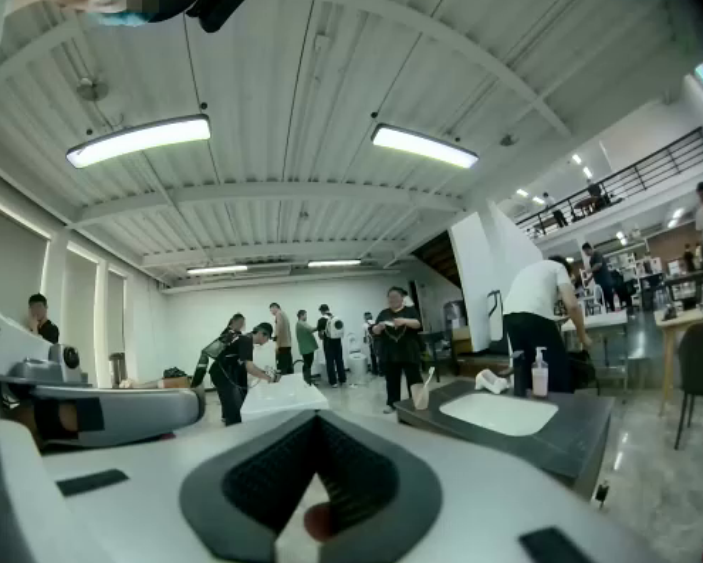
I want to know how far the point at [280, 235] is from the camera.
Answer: 11.1 feet
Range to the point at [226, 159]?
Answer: 5.5 feet
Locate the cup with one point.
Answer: [421, 395]
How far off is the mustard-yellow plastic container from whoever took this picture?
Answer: no mustard-yellow plastic container visible
